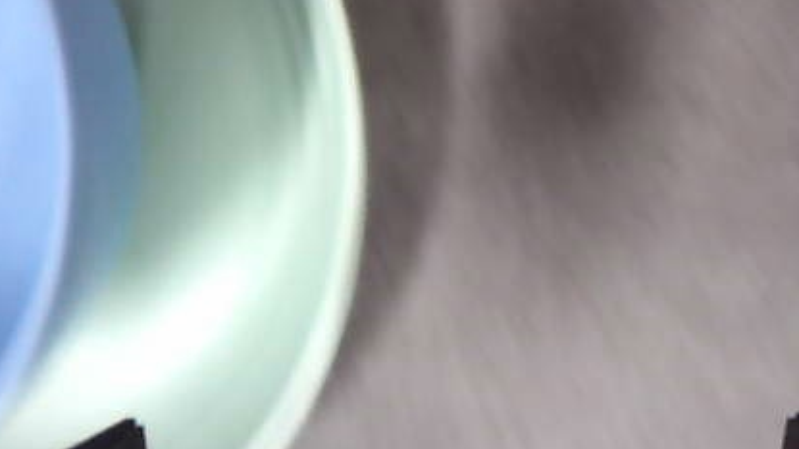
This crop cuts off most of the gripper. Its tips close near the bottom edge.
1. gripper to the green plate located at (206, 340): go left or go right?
Left.
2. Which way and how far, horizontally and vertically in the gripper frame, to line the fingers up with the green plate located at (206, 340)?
2.4 in to the left / 0.9 in down.
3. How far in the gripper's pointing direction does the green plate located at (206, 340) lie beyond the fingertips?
2.9 in.
